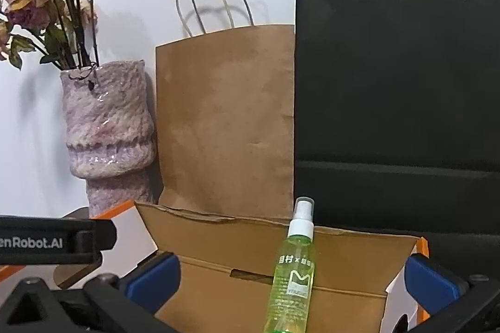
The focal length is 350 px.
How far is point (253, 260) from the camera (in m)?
0.354
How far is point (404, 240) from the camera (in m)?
0.293
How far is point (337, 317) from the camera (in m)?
0.294
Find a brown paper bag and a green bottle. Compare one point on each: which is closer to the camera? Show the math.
Brown paper bag: at (224, 85), depth: about 38.2 cm
Green bottle: at (286, 309), depth: about 25.3 cm
Depths: 25.3 < 38.2
Answer: green bottle
